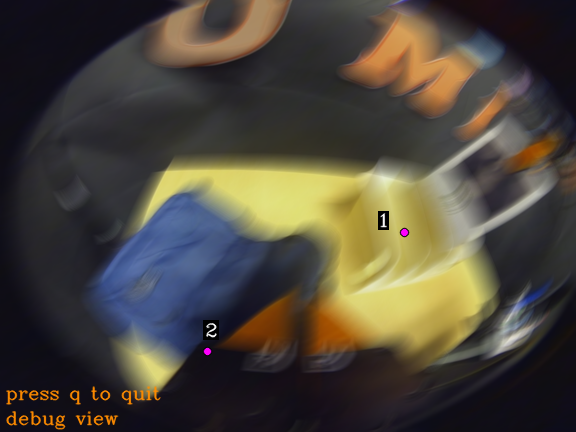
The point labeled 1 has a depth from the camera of 0.365 m.
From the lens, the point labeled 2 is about 0.060 m away.
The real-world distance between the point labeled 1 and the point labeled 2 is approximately 0.424 m.
